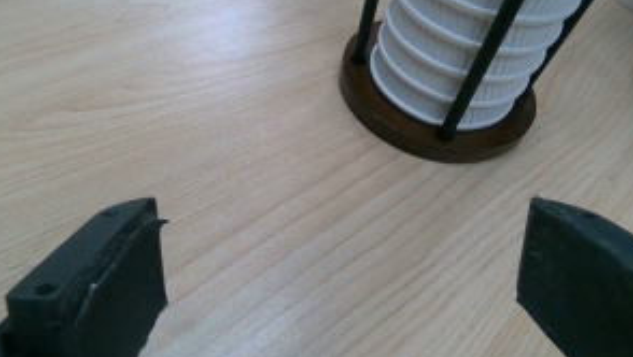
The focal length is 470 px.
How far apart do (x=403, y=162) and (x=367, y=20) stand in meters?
0.073

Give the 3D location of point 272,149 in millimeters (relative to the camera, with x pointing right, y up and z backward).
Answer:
(-21, 14, -222)

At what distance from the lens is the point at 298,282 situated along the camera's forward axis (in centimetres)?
18.2

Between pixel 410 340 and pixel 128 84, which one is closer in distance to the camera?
pixel 410 340

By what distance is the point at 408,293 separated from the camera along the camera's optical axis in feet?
0.615

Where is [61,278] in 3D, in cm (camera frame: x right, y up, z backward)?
(-3.7, -1.4, -6.4)

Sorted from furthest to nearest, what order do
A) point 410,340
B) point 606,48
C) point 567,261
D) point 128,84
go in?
point 606,48 > point 128,84 > point 410,340 > point 567,261

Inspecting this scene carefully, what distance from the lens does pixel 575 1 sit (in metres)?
0.192

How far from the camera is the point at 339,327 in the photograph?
0.570 ft

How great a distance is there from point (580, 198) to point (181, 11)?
0.790 ft

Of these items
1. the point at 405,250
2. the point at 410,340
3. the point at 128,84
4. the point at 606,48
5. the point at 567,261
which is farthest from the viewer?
the point at 606,48

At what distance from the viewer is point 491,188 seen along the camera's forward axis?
231 millimetres

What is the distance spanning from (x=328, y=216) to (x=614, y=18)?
295 mm

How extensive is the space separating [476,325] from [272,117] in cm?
13.3

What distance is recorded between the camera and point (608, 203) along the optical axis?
0.238m

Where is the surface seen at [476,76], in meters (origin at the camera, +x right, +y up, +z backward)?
(0.066, 0.042, -0.199)

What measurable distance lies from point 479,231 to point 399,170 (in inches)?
1.79

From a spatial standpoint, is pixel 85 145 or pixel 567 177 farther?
pixel 567 177

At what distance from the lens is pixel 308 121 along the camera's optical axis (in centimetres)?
23.8

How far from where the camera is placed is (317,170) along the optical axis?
219mm

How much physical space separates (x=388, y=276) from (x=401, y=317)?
0.018 metres

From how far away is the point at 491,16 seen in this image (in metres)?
0.186

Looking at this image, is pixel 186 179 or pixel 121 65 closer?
pixel 186 179
